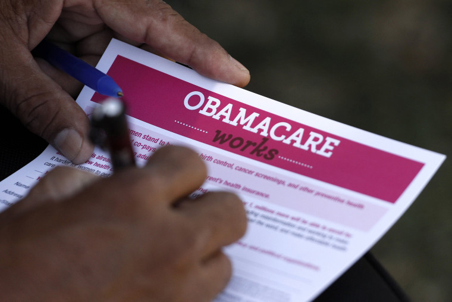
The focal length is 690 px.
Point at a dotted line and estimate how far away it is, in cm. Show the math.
Position in the image: (295, 162)
Endpoints: (278, 156), (312, 167)
Size in the image = sqrt((312 - 278)**2 + (167 - 156)**2) = 36 px
True size ~ 2.0 cm
Distance = focal length * true size / size in the image = 690 * 2.0 / 36 = 38.3 cm
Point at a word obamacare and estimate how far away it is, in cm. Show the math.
Position in the image: (261, 124)
Endpoints: (185, 98), (332, 149)
Size in the image = sqrt((332 - 185)**2 + (149 - 98)**2) = 156 px
True size ~ 9.0 cm
Distance = focal length * true size / size in the image = 690 * 9.0 / 156 = 39.8 cm
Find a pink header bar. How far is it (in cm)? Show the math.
Position in the image: (259, 132)
Endpoints: (109, 72), (406, 184)
Size in the image = sqrt((406 - 109)**2 + (184 - 72)**2) = 317 px
True size ~ 18.2 cm
Distance = focal length * true size / size in the image = 690 * 18.2 / 317 = 39.6 cm
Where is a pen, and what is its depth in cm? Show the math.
Position in the image: (77, 68)
Endpoints: (37, 46), (122, 95)
Size in the image = sqrt((122 - 37)**2 + (95 - 46)**2) = 98 px
True size ~ 5.9 cm
Distance = focal length * true size / size in the image = 690 * 5.9 / 98 = 41.5 cm
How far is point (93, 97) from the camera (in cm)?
41.5
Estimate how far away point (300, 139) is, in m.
0.389
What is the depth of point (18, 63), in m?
0.417
